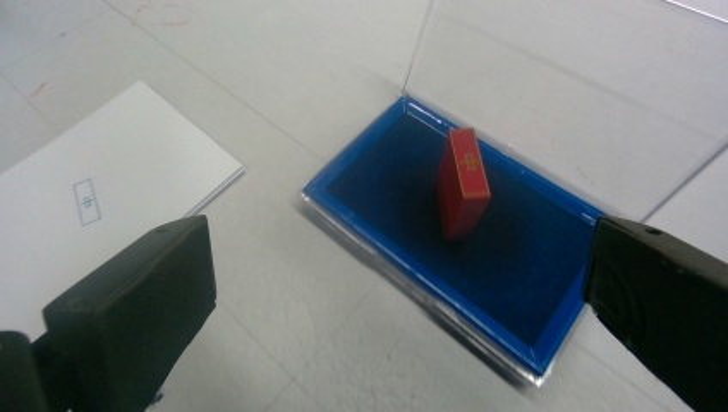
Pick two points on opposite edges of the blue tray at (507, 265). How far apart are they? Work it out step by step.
Physical size ~ 13.3 cm
Edges: (333, 158), (581, 307)
Apparent size = sqrt((581 - 333)**2 + (307 - 158)**2) = 289 px
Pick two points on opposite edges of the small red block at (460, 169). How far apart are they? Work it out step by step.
Physical size ~ 4.4 cm
Edges: (455, 129), (468, 233)
Apparent size = sqrt((468 - 455)**2 + (233 - 129)**2) = 105 px
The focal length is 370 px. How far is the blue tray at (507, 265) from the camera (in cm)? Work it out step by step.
Depth = focal length * physical size / apparent size = 370 * 13.3 / 289 = 17.0 cm
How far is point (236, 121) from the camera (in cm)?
23.2
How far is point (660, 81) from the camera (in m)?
0.23
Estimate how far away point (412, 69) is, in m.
0.25
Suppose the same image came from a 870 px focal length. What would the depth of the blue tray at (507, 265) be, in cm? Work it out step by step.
Depth = focal length * physical size / apparent size = 870 * 13.3 / 289 = 40.0 cm
